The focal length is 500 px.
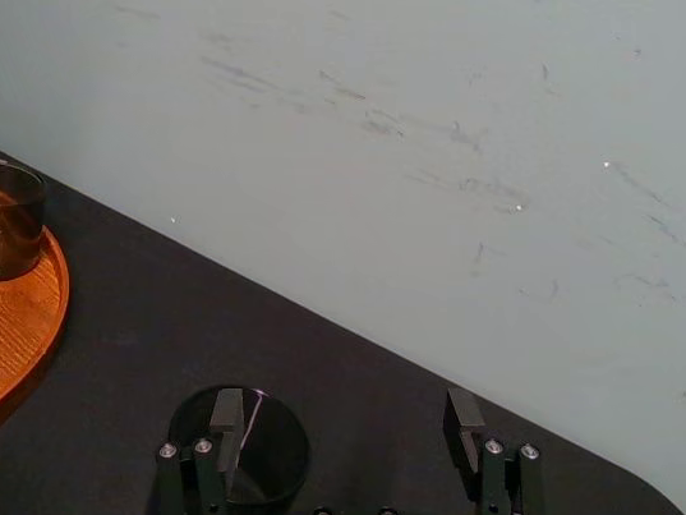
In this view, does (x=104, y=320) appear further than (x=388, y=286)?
No

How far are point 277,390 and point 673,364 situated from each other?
304mm

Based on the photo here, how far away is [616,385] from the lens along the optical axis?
0.410 meters

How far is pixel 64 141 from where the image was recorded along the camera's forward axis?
0.463 m

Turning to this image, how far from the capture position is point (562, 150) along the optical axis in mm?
361

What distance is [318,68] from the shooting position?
15.09 inches

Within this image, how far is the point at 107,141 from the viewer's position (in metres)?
0.450

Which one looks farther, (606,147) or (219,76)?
(219,76)

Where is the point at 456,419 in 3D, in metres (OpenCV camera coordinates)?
(0.037, 0.053, 0.166)

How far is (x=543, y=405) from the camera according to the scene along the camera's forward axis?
0.430 metres

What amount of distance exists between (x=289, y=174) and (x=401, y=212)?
9.8 cm

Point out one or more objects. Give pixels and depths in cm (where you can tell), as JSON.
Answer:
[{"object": "dark glass", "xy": [267, 451]}, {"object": "table", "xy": [109, 348], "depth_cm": 31.7}]

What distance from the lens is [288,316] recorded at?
42.2cm

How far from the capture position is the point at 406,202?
0.401 metres

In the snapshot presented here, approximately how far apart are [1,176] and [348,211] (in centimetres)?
25.1

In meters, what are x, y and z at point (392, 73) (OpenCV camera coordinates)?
(0.037, -0.136, 0.371)

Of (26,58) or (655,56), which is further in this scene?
(26,58)

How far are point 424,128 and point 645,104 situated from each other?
0.147 m
